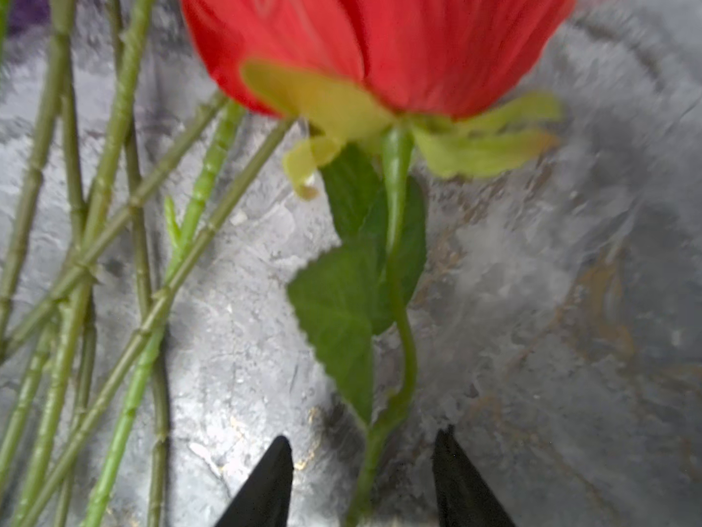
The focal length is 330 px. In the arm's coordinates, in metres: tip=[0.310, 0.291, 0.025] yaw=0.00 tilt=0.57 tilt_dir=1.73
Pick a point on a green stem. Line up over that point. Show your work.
Green stem: pixel (397, 142)
Going straight down, the gripper lands at: (364, 432)
Error right in the picture ≈ 0.012 m
Error up in the picture ≈ 0.075 m
Picture right, in the arm's axes = (cos(yaw), sin(yaw)) = (cos(0.00), sin(0.00)) = (1.000, 0.000)
Picture up, in the arm's axes = (-sin(yaw), cos(yaw)) = (0.000, 1.000)
Move = error right × picture right + error up × picture up = 0.012 × (1.000, 0.000) + 0.075 × (0.000, 1.000) = (0.012, 0.075) m
Goal = tip + move = (0.310, 0.291) + (0.012, 0.075) = (0.322, 0.366) m
Distance to move = √(0.012² + 0.075²) = 0.076 m
Lined up already (within 0.02 m)? 0.076 ≥ 0.02, so no
